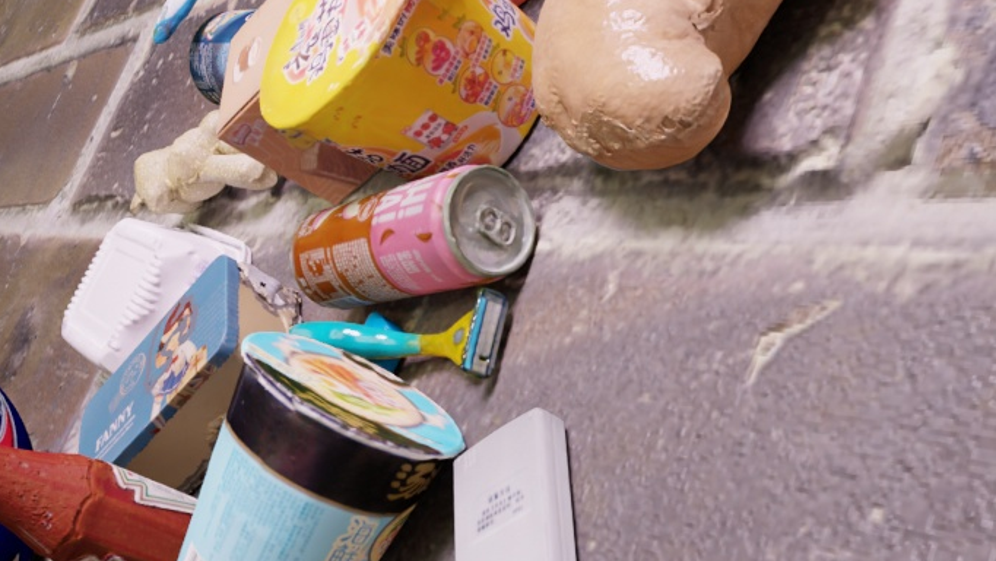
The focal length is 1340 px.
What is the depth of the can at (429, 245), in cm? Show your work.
Edge pixels: (293, 270), (532, 209)
Actual span across the view ≈ 12.7 cm
Span in pixels = √((532 - 293)² + (270 - 209)²) = 247 px
Distance from the camera = focal length · actual span / span in pixels = 1340 · 12.7 / 247 = 68.9 cm
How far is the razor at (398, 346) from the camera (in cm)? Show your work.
Edge pixels: (291, 332), (503, 293)
Actual span across the view ≈ 10.7 cm
Span in pixels = √((503 - 291)² + (332 - 293)²) = 216 px
Distance from the camera = focal length · actual span / span in pixels = 1340 · 10.7 / 216 = 66.4 cm
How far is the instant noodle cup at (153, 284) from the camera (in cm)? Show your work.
Edge pixels: (79, 353), (222, 234)
Actual span across the view ≈ 13.4 cm
Span in pixels = √((222 - 79)² + (353 - 234)²) = 186 px
Distance from the camera = focal length · actual span / span in pixels = 1340 · 13.4 / 186 = 96.5 cm
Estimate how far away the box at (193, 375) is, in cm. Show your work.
Edge pixels: (233, 260), (118, 466)
Actual span across the view ≈ 14.5 cm
Span in pixels = √((233 - 118)² + (466 - 260)²) = 236 px
Distance from the camera = focal length · actual span / span in pixels = 1340 · 14.5 / 236 = 82.3 cm
